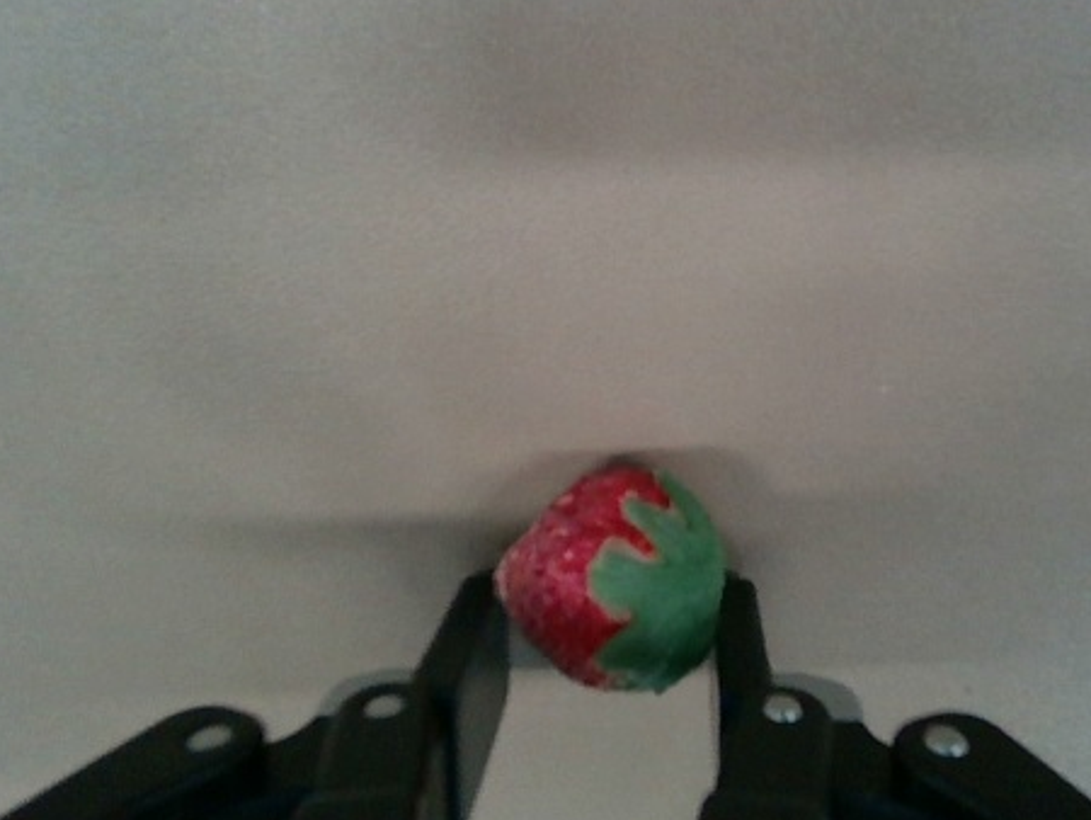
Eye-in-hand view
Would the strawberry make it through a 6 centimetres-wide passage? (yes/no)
Yes.
